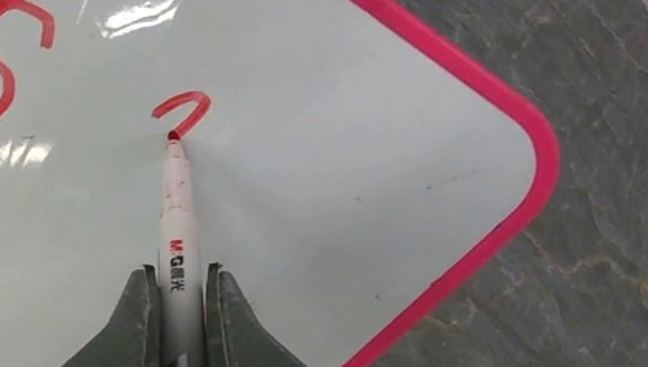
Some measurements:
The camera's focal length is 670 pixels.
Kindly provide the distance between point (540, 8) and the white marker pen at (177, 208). 39.0 centimeters
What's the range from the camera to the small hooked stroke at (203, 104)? 18.0 centimeters
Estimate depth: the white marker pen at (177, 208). 14.5 centimeters
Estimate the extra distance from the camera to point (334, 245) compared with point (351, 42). 2.9 centimeters
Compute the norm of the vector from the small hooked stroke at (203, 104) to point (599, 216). 37.2 centimeters
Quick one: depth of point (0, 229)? 19.3 centimeters
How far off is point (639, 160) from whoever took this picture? 50.4 centimeters
